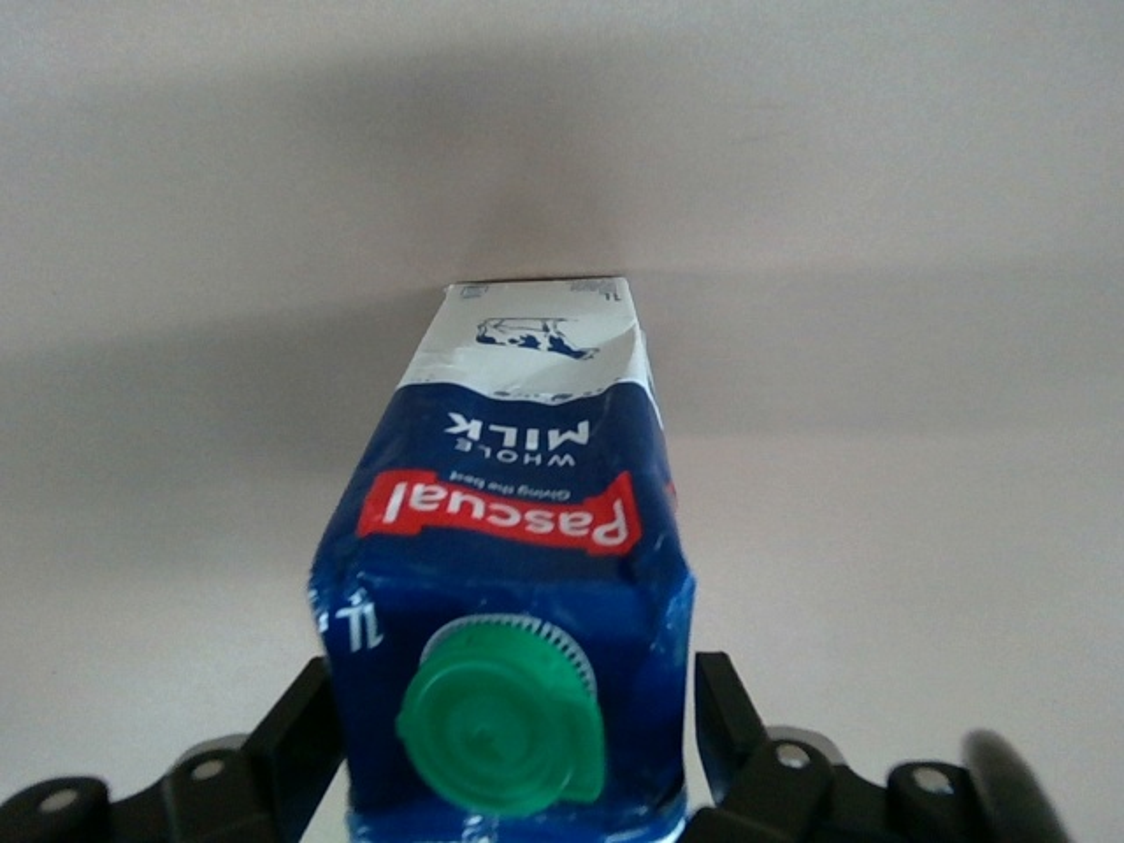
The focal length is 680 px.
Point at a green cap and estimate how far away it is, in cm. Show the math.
Position in the image: (501, 729)
Opposite edges: (397, 719), (599, 719)
Size in pixels = 599 − 397 = 202 px
Real size ≈ 3.5 cm
Depth = focal length × real size ÷ size in pixels = 680 × 3.5 ÷ 202 = 11.8 cm
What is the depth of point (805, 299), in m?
0.276
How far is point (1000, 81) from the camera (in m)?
0.232
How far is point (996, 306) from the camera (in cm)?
27.6
